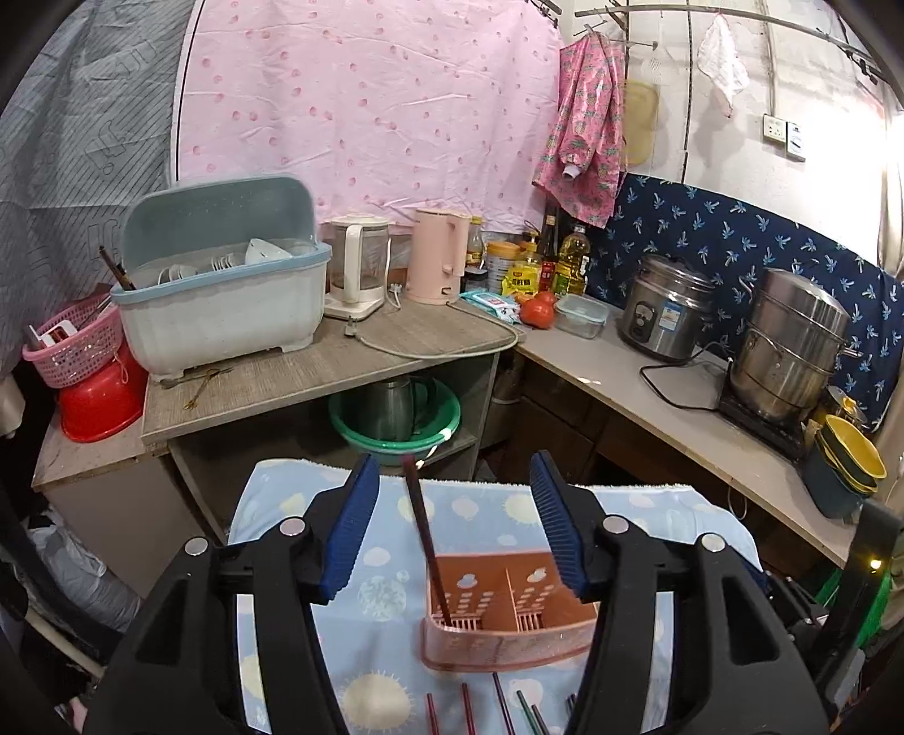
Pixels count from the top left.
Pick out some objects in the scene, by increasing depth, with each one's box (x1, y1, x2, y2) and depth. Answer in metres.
- blue patterned cloth: [229, 459, 761, 735], 0.260 m
- white plastic dish box: [111, 176, 331, 381], 0.412 m
- silver rice cooker: [618, 255, 714, 362], 0.771 m
- pink electric kettle: [406, 209, 470, 304], 0.840 m
- clear plastic container: [554, 294, 610, 339], 0.876 m
- green plastic basin: [328, 379, 461, 466], 0.888 m
- clear plastic container: [484, 241, 521, 293], 1.018 m

